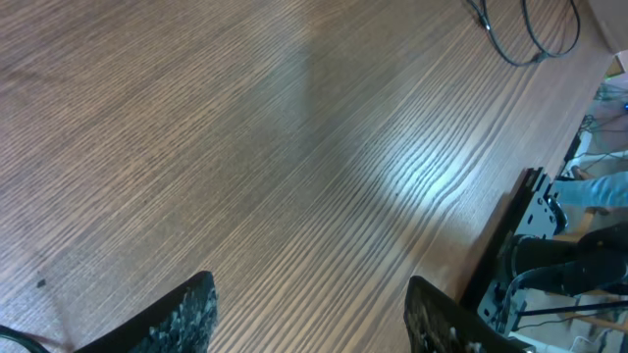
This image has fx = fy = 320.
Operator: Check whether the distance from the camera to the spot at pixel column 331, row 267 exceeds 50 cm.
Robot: no
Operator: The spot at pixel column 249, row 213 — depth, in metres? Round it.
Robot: 0.28
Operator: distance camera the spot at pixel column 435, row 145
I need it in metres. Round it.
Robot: 0.39
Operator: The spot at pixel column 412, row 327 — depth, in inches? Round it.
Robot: 4
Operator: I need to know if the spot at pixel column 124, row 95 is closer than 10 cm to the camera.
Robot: no
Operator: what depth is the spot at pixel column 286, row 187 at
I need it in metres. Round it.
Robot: 0.30
